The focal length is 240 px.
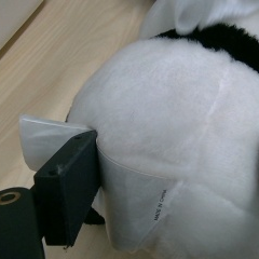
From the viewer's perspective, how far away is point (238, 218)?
0.084 metres

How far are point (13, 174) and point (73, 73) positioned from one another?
116 mm

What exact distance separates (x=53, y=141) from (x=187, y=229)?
0.065 meters

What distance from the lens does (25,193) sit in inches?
2.70

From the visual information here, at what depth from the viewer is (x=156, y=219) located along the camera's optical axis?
0.299 ft

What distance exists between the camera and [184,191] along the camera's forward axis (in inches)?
3.40

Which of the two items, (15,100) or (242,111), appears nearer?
(242,111)

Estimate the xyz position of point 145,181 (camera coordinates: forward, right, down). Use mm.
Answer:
(86, 6, 19)

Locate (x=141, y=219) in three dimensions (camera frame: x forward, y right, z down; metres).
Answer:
(0.092, 0.005, 0.035)

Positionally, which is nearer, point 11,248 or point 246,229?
point 11,248

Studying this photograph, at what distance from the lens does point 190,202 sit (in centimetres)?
8.7

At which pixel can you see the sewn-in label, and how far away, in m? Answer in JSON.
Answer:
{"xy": [137, 205], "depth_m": 0.090}

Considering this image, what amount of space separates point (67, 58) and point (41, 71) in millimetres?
31

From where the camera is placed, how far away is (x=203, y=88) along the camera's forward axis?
0.092 metres

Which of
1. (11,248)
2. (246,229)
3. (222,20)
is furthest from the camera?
(222,20)

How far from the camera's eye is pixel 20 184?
205 mm

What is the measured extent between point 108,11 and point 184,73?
24.7 centimetres

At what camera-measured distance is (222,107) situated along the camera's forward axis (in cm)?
8.9
